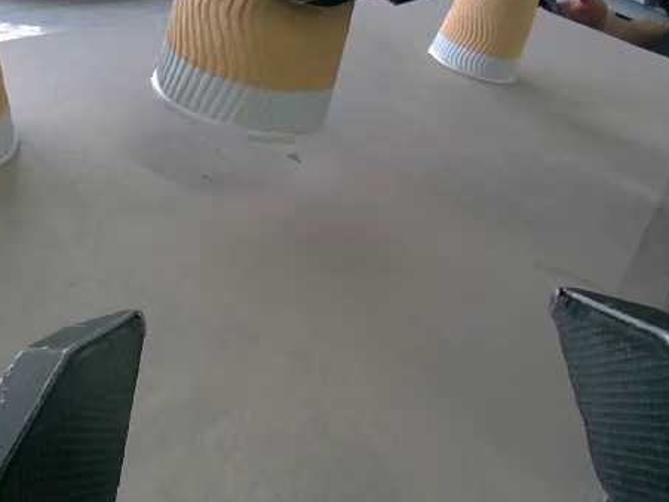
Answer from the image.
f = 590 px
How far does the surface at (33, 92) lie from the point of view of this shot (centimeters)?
Maybe 28.1 centimeters.

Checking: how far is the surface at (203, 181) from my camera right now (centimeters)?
It's about 25.5 centimeters away.

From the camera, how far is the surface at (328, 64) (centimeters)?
Somewhere near 24.5 centimeters.

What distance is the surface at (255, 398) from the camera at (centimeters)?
Depth: 16.5 centimeters.

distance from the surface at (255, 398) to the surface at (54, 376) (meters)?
Best guess: 0.103 meters.

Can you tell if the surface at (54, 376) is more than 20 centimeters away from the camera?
Nope

